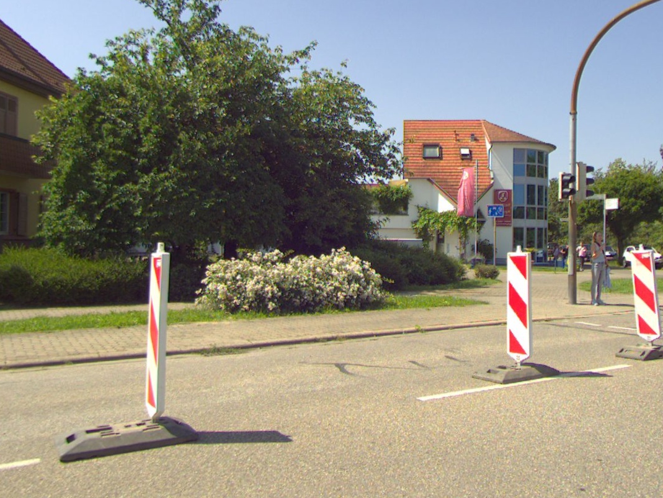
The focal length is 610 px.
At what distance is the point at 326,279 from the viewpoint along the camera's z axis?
1194 cm

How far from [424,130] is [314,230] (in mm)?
29662

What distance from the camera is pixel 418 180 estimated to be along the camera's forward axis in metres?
41.9

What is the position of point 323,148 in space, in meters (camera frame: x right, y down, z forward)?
(-0.23, -2.76, 17.20)

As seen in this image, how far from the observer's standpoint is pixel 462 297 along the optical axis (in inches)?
525

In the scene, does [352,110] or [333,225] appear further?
[352,110]

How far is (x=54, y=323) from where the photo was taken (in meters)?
9.23

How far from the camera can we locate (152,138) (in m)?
14.4

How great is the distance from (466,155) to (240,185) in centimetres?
3029

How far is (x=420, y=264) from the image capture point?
65.1 feet

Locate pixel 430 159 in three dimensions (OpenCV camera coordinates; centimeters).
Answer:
(694, -604, 4231)

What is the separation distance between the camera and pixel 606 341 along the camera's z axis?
8.27 m

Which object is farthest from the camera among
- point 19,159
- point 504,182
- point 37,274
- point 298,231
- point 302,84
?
point 504,182

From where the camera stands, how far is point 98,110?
15383 mm

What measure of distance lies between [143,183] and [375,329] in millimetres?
7012

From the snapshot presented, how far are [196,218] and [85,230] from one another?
97.5 inches

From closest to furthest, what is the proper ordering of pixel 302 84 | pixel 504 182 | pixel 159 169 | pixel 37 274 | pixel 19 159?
pixel 37 274
pixel 159 169
pixel 302 84
pixel 19 159
pixel 504 182

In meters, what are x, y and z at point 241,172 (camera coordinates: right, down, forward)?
(-2.20, -1.81, 14.92)

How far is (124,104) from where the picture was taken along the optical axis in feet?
49.0

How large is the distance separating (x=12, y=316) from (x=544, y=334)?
27.0 ft

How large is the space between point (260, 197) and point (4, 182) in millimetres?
11064

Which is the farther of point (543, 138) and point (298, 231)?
point (543, 138)

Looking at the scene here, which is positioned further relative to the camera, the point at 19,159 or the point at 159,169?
the point at 19,159
